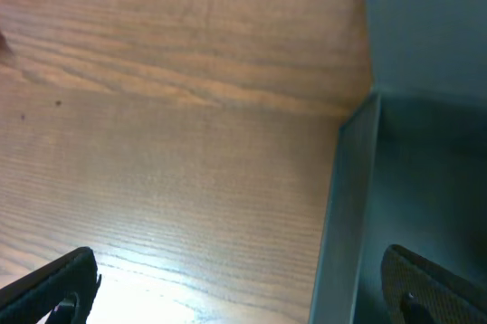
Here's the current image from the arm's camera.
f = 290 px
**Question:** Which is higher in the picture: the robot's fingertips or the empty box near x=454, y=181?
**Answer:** the empty box near x=454, y=181

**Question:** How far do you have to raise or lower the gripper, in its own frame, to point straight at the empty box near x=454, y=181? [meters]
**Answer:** down by 0.045 m

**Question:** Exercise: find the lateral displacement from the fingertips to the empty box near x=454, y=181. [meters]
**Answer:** right by 0.184 m

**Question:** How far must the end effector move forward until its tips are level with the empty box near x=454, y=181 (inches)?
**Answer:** 5.7 in

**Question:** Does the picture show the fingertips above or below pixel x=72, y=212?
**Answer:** below

